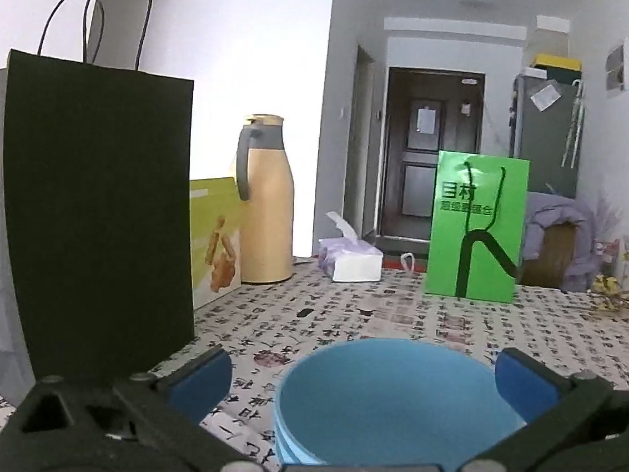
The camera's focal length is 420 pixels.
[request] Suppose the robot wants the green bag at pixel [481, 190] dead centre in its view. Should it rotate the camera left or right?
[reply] right
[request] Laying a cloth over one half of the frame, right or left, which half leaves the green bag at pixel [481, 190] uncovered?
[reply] left
